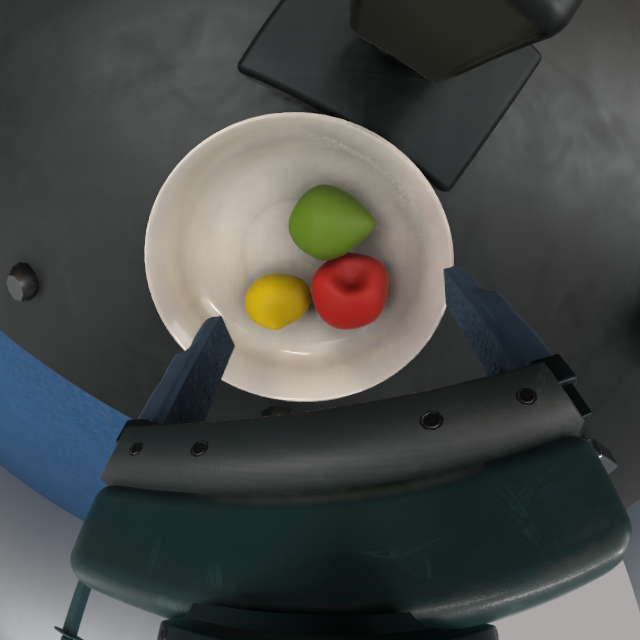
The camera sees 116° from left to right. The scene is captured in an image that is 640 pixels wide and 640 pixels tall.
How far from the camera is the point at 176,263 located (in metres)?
0.198

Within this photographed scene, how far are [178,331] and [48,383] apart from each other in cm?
243.7

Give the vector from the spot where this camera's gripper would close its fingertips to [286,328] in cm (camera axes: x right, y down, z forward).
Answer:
(-3.2, 1.2, 9.3)

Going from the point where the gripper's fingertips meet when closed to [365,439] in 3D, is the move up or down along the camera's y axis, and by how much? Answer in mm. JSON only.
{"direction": "down", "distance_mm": 28}

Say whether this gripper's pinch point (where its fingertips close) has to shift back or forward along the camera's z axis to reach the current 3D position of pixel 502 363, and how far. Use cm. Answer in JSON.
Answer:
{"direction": "back", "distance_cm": 6.7}

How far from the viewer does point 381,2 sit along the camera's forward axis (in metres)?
0.057

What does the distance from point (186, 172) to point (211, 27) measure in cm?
11.7

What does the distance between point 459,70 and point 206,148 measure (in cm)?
12.6

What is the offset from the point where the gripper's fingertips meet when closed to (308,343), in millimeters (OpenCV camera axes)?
(-15, 24, 95)

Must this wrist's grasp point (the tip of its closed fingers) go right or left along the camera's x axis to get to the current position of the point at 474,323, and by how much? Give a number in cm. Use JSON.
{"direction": "right", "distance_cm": 5.2}

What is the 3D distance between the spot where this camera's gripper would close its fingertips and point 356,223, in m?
0.053

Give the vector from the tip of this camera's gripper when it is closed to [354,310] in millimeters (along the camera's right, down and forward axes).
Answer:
(15, -1, 37)

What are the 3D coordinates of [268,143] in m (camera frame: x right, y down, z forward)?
(-0.030, -0.102, 0.162)

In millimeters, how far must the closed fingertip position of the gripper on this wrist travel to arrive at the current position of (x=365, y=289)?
42

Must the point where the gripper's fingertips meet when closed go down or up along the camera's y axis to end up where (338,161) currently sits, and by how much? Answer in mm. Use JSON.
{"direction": "up", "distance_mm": 91}

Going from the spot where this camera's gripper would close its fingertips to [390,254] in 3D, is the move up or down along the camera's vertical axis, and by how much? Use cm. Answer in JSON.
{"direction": "up", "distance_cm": 4.0}

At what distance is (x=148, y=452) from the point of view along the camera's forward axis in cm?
6.6

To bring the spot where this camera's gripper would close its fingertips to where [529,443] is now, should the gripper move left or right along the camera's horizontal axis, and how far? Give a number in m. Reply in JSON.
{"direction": "right", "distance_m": 0.032}

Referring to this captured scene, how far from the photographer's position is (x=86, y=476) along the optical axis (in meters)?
2.420

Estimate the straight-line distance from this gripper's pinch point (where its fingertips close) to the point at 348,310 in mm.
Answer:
38
